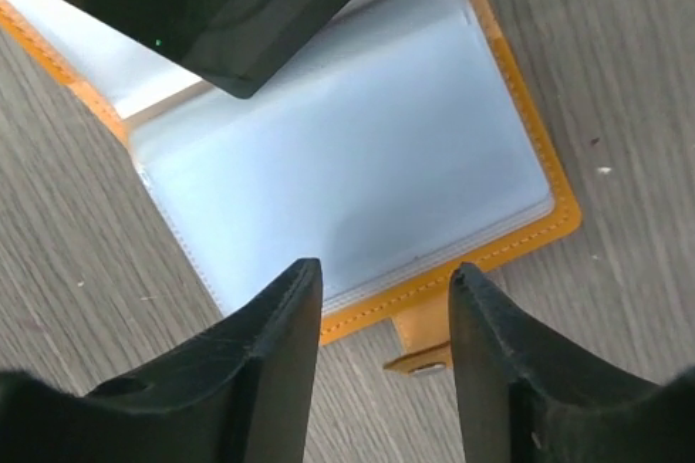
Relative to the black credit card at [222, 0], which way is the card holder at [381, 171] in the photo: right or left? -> right
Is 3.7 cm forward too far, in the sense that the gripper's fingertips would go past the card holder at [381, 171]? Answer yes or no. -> yes
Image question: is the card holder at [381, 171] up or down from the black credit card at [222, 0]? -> down
